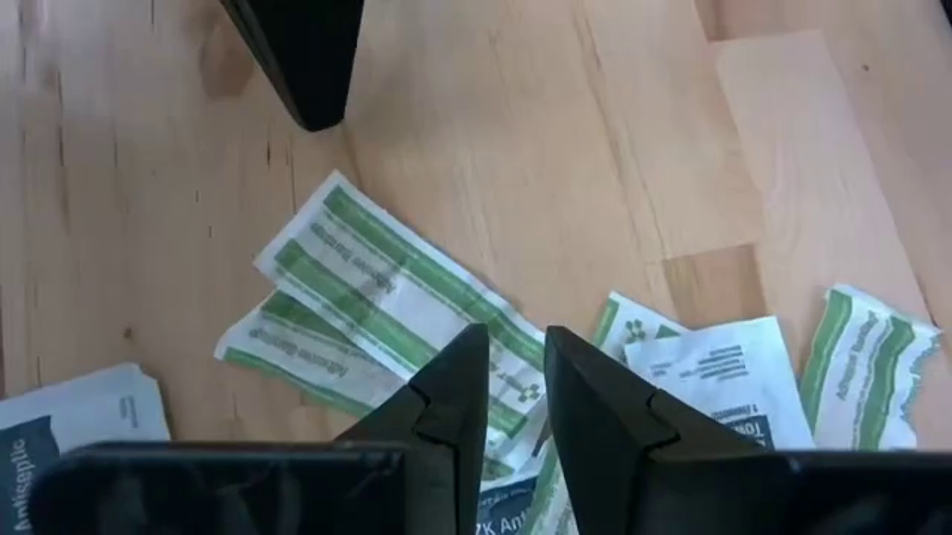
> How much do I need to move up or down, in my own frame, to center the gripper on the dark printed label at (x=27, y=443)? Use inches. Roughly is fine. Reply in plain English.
In the end effector frame, the vertical misalignment between the approach axis and the dark printed label at (x=27, y=443) is 1 inch down.
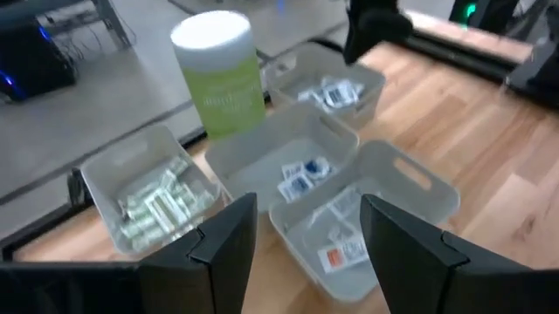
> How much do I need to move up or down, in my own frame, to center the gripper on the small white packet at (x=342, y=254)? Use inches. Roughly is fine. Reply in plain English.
In the end effector frame, the vertical misalignment between the approach axis and the small white packet at (x=342, y=254) is 7 inches down.
